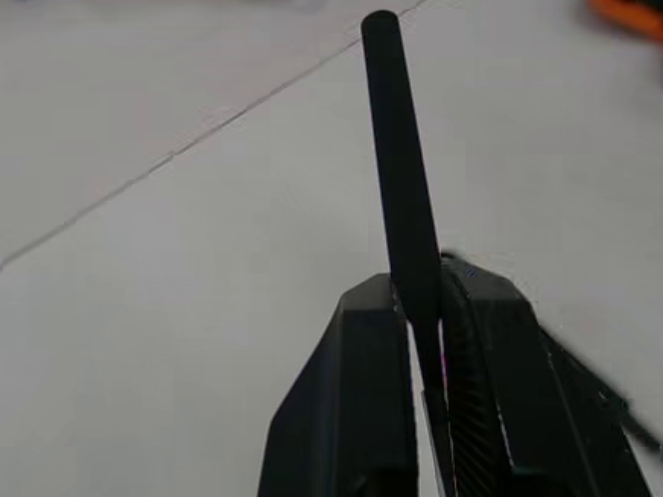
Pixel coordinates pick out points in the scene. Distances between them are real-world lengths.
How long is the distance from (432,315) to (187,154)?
0.610 feet

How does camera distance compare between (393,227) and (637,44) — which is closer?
(393,227)

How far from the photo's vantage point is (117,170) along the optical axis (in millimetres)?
255

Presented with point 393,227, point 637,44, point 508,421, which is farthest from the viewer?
point 637,44

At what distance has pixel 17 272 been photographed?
229 millimetres

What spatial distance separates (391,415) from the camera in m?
0.061

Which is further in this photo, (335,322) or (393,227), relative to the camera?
(393,227)

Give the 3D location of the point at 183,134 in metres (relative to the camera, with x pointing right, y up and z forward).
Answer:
(-0.064, 0.050, 0.262)

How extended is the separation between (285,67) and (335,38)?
0.097ft

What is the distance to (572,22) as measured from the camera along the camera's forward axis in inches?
10.34

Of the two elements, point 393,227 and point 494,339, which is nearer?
point 494,339

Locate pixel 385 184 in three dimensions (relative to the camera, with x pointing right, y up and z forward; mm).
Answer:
(9, 11, 100)

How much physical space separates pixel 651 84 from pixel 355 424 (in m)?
0.228

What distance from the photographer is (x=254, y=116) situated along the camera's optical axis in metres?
0.260

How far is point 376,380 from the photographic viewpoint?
6.5 centimetres

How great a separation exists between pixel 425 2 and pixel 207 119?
0.408 ft

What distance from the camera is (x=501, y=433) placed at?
0.196ft

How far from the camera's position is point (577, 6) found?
269mm

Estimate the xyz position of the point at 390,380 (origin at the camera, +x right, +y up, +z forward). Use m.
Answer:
(0.006, -0.014, 0.065)

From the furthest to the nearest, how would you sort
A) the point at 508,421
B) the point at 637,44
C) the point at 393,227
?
the point at 637,44 > the point at 393,227 > the point at 508,421

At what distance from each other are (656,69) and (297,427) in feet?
0.781

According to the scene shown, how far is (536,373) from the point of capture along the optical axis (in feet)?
0.212
